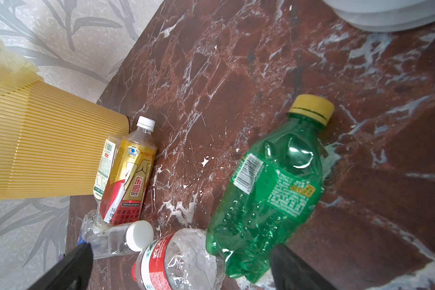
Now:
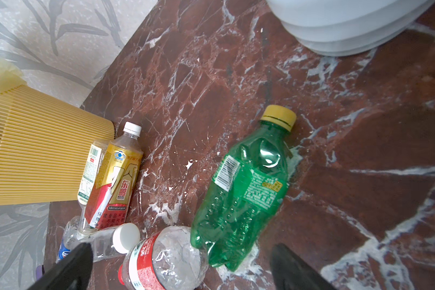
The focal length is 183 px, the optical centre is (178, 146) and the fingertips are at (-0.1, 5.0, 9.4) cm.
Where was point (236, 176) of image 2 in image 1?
[258, 177]
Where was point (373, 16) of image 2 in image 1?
out of view
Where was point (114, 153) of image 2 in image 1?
[127, 149]
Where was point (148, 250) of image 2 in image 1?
[161, 253]
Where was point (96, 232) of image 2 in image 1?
[110, 228]
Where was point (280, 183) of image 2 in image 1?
[313, 187]
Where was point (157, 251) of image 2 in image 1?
[169, 255]
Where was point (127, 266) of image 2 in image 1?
[140, 267]
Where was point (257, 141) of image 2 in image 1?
[284, 137]
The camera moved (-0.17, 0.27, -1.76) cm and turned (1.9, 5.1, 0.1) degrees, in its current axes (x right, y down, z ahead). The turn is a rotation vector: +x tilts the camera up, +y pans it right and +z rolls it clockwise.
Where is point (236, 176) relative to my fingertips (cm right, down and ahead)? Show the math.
Same point in image 1: (258, 177)
Lens distortion: small
Corrected for the turn = (258, 177) rotated by (-1.9, -5.1, -0.1) degrees = (240, 182)
Shift in y = 182 - 176 = 6 px, too small to triangulate
Estimated depth ≈ 18.9 cm
Right of the camera ≈ 5.9 cm
Down from the camera ≈ 2.9 cm
From the fingertips = (right, down, depth) - fingertips = (5.9, 2.9, 18.9) - (-0.1, 5.0, 9.4) = (6.0, -2.1, 9.5) cm
Between the fingers? no
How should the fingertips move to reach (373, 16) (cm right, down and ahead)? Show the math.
Same point in image 1: out of view, so can't triangulate
Estimated depth ≈ 11.8 cm
Right of the camera ≈ 12.6 cm
Down from the camera ≈ -7.9 cm
From the fingertips = (right, down, depth) - fingertips = (12.6, -7.9, 11.8) - (-0.1, 5.0, 9.4) = (12.7, -12.9, 2.4) cm
Between the fingers? no
